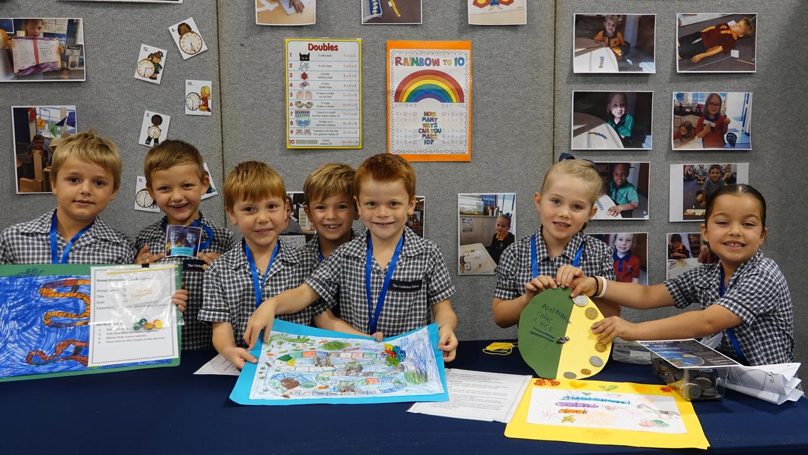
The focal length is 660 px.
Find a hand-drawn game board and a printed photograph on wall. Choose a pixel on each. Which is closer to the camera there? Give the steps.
Hand-drawn game board: at (342, 368), depth ≈ 131.1 cm
Printed photograph on wall: at (38, 143), depth ≈ 191.7 cm
Depths: 131.1 < 191.7
Closer: hand-drawn game board
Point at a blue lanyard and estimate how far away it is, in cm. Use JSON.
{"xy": [384, 287], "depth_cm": 154.3}
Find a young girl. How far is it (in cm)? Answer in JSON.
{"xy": [715, 288], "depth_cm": 149.2}
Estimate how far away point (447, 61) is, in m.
1.99
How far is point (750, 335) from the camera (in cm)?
143.3
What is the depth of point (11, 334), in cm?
134.6
